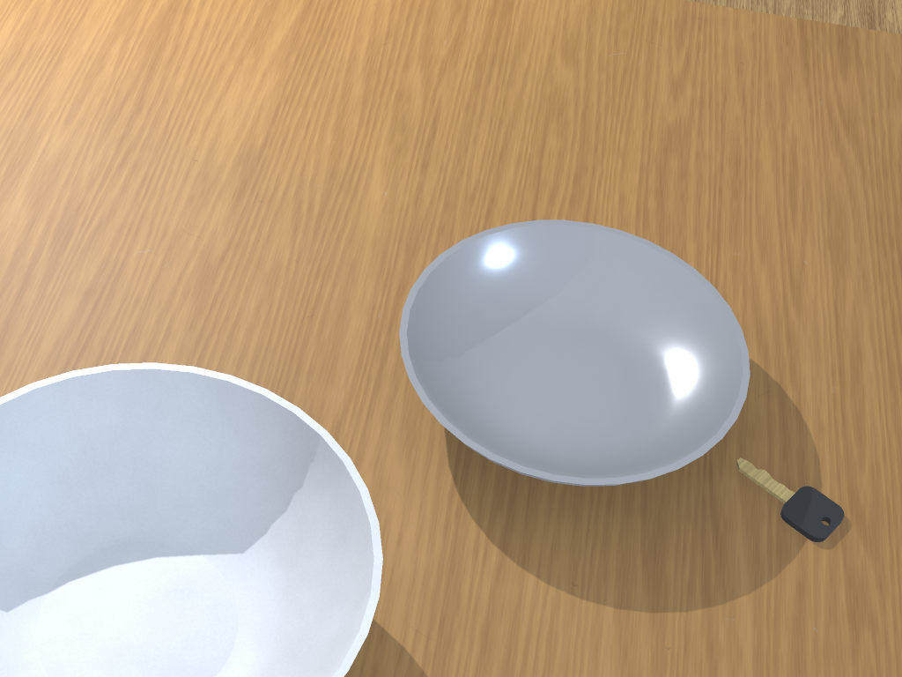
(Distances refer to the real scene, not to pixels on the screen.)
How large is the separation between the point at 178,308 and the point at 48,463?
109 millimetres

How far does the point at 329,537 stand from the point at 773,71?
0.39 meters

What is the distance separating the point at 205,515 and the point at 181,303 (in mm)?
115

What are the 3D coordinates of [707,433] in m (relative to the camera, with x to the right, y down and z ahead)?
(0.100, 0.037, 0.574)

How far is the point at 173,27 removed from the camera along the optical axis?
0.75m

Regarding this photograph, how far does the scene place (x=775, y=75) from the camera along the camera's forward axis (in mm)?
769

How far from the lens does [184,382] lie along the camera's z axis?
542mm

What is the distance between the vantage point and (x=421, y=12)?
0.78 meters

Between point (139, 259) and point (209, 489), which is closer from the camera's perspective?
point (209, 489)

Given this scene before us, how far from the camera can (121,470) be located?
1.795 ft

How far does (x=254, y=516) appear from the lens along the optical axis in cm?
54.2

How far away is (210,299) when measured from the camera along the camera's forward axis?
0.63 m

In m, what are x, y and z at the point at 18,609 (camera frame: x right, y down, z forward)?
(-0.151, 0.095, 0.517)

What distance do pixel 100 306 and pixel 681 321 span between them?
24.5 cm

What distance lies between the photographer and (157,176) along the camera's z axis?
0.68 m

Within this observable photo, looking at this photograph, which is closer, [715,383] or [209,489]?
[209,489]
